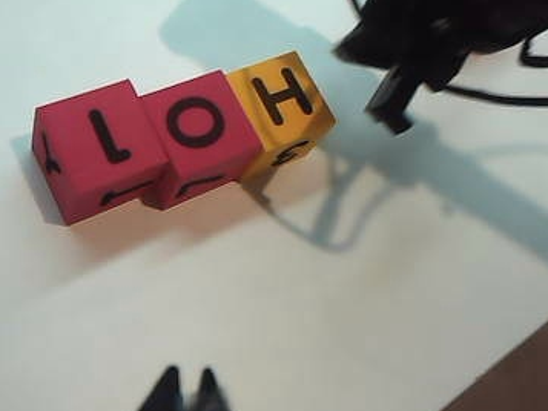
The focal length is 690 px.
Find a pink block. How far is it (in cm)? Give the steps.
Position in the image: (97, 149)
Endpoints: (44, 171), (150, 123)
Apparent size = √((150 - 44)² + (171 - 123)²) = 116 px
Actual size ≈ 5.9 cm
Depth = focal length × actual size / apparent size = 690 × 5.9 / 116 = 35.1 cm
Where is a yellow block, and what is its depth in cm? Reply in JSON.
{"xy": [281, 100], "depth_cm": 36.9}
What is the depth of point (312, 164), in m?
0.433
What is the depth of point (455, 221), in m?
0.447
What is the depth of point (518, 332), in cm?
42.5
